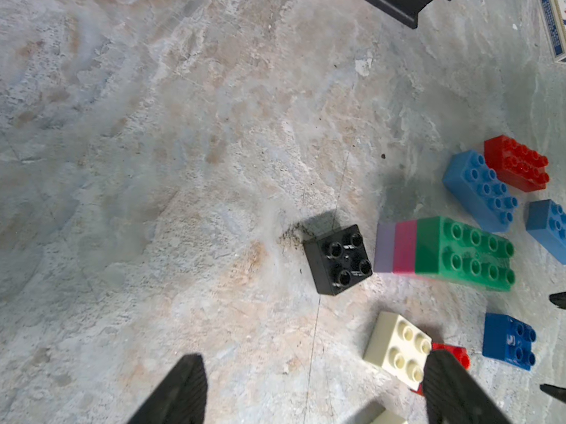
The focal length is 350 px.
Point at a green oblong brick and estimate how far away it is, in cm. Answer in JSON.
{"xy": [465, 253], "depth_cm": 20.8}
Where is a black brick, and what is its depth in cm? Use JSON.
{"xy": [337, 259], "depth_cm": 20.6}
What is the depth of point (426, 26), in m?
0.325
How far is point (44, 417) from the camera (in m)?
0.145
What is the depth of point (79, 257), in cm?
16.3
